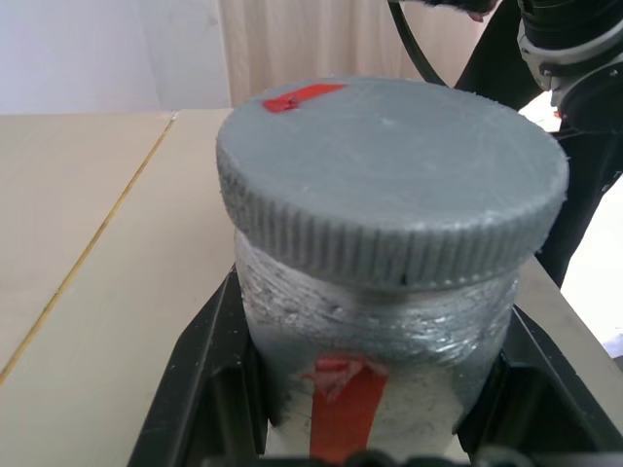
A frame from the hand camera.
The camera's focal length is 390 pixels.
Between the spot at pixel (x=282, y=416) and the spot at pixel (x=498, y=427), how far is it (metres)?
Close to 0.04 m.
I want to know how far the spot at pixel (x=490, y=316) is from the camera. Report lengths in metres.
Looks like 0.06 m.
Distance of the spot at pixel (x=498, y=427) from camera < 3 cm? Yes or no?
No.
